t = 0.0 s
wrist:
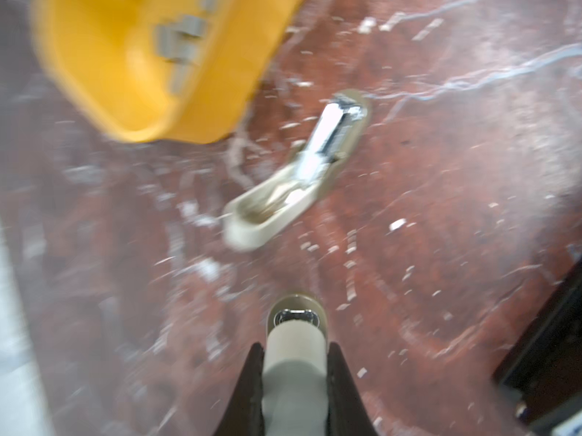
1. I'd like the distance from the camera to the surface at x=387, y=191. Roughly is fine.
15 centimeters.
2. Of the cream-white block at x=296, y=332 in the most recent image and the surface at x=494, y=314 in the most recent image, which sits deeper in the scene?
The surface at x=494, y=314 in the most recent image.
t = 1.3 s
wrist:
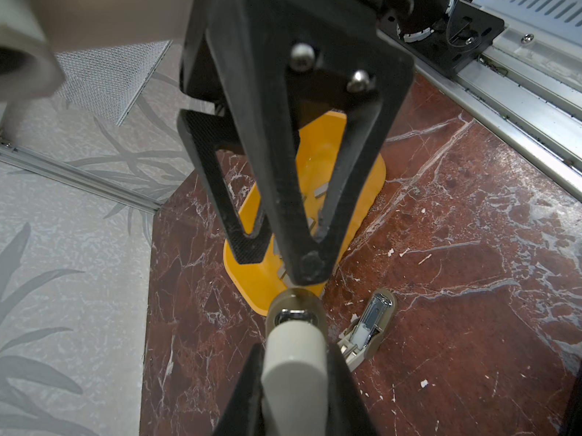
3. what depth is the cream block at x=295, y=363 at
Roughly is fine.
7 centimeters.
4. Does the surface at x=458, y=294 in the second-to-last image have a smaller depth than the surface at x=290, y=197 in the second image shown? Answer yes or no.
No.
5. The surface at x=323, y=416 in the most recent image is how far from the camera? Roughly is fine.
7 centimeters.
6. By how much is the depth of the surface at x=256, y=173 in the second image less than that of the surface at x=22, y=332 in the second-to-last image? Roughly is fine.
30 centimeters.
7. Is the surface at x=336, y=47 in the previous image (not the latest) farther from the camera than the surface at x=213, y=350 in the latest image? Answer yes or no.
No.
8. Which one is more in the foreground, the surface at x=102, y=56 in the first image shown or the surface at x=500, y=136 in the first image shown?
The surface at x=500, y=136 in the first image shown.
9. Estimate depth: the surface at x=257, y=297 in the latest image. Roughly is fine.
31 centimeters.
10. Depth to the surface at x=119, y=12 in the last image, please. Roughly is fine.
9 centimeters.
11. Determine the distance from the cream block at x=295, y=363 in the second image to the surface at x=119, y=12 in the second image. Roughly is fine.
12 centimeters.
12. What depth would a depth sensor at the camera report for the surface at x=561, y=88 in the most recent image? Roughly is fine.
22 centimeters.
